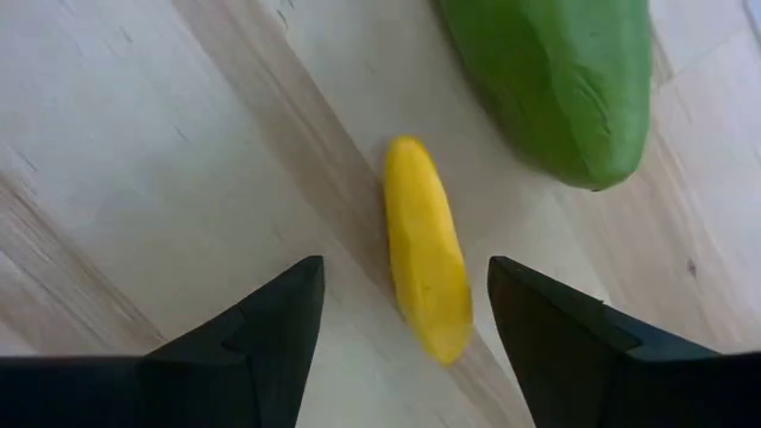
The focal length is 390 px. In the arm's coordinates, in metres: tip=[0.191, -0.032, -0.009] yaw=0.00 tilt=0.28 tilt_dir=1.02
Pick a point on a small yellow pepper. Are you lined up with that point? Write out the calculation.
Small yellow pepper: at (425, 247)
Spot straight below the gripper: (414, 276)
Gap right in the picture: about 0.001 m
Gap up in the picture: about 0.010 m
Picture right, in the arm's axes = (cos(yaw), sin(yaw)) = (cos(0.00), sin(0.00)) = (1.000, 0.000)
Picture up, in the arm's axes = (-sin(yaw), cos(yaw)) = (0.000, 1.000)
Move = gap right * picture right + gap up * picture up = 0.001 * (1.000, 0.000) + 0.010 * (0.000, 1.000) = (0.001, 0.010) m
Target = tip + move = (0.191, -0.032) + (0.001, 0.010) = (0.192, -0.022) m
Distance to move = sqrt(0.001^2 + 0.010^2) = 0.010 m
Lined up (within 0.02 m)? 0.010 < 0.02, so yes
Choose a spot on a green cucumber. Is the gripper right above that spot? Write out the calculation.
Green cucumber: at (553, 82)
Spot straight below the gripper: (414, 276)
Gap right in the picture: about 0.025 m
Gap up in the picture: about 0.050 m
Picture right, in the arm's axes = (cos(yaw), sin(yaw)) = (cos(0.00), sin(0.00)) = (1.000, 0.000)
Picture up, in the arm's axes = (-sin(yaw), cos(yaw)) = (0.000, 1.000)
Move = gap right * picture right + gap up * picture up = 0.025 * (1.000, 0.000) + 0.050 * (0.000, 1.000) = (0.025, 0.050) m
Target = tip + move = (0.191, -0.032) + (0.025, 0.050) = (0.216, 0.018) m
Distance to move = sqrt(0.025^2 + 0.050^2) = 0.056 m
Lined up (within 0.02 m)? 0.056 >= 0.02, so no
